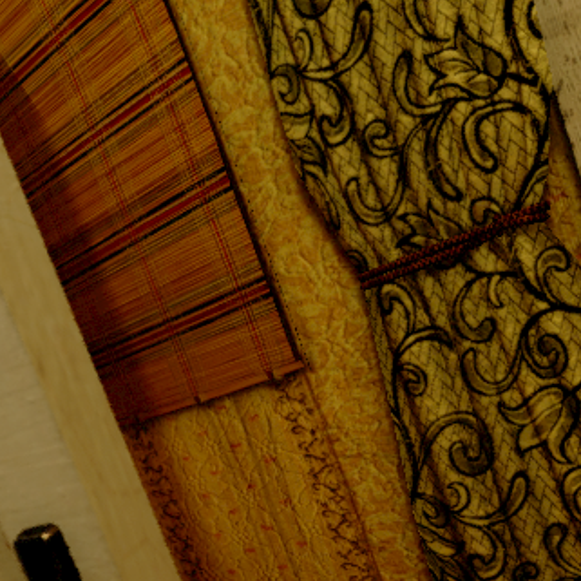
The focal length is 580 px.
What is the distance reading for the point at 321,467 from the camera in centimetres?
133

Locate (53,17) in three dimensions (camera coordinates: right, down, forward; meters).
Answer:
(-0.56, -0.62, 1.44)

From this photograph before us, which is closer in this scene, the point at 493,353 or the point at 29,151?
the point at 493,353

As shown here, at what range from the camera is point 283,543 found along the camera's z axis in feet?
4.58

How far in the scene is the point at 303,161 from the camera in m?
1.18

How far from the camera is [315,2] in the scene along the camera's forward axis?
1113 mm

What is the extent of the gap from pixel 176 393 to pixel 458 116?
85 cm

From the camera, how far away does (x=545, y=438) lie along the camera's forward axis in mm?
1039

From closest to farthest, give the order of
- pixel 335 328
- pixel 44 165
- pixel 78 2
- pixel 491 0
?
pixel 491 0 < pixel 335 328 < pixel 78 2 < pixel 44 165

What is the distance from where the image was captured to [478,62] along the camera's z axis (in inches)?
40.6

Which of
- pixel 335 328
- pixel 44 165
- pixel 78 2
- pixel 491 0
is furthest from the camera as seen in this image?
pixel 44 165

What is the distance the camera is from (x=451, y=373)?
1106mm

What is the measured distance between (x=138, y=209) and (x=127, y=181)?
0.22 feet

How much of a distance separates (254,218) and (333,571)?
2.83 feet

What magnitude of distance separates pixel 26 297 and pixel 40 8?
3.95 ft

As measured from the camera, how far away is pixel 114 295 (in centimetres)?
147

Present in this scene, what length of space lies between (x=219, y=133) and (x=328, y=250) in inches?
14.0

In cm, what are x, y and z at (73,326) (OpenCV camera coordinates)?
(-21, 4, 54)

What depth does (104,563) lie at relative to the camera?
48 cm

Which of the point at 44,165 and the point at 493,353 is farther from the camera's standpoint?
the point at 44,165

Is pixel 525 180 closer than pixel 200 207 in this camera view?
Yes

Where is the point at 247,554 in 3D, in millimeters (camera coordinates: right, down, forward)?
(-113, 702, 1439)

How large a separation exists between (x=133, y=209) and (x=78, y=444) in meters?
1.00
